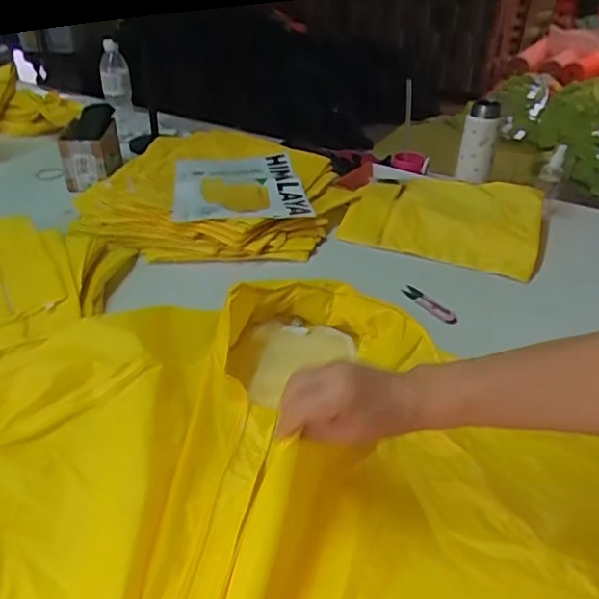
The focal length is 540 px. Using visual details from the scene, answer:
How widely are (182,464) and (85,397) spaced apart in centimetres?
12.3

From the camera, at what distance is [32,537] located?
1.433ft

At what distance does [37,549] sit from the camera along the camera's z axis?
43.1 cm

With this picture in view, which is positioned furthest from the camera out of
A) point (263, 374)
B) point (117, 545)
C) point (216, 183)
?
point (216, 183)

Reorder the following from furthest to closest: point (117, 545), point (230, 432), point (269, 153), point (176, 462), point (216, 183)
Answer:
point (269, 153) > point (216, 183) > point (230, 432) > point (176, 462) > point (117, 545)

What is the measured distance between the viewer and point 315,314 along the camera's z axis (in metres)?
0.72

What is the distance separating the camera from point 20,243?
0.82 meters

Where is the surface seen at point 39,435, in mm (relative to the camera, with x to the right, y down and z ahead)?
(-242, 127, 508)

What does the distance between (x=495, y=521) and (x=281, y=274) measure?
1.752 feet

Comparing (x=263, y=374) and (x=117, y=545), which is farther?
(x=263, y=374)

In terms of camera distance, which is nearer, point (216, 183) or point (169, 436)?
point (169, 436)

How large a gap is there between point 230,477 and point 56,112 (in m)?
1.11

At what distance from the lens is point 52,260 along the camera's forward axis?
0.78 m

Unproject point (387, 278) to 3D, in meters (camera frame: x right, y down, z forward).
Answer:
(0.148, -0.035, 0.917)

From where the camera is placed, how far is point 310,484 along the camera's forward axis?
45.6 cm

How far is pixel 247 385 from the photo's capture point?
60.3 centimetres

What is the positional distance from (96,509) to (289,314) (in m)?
0.34

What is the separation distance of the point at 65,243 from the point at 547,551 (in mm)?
726

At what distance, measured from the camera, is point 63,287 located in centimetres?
73.5

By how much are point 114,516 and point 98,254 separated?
0.45 meters

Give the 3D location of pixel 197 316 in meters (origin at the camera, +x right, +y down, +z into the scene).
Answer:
(-0.133, 0.022, 0.711)

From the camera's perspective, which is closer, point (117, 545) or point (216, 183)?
point (117, 545)

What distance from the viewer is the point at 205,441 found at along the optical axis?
0.54 metres
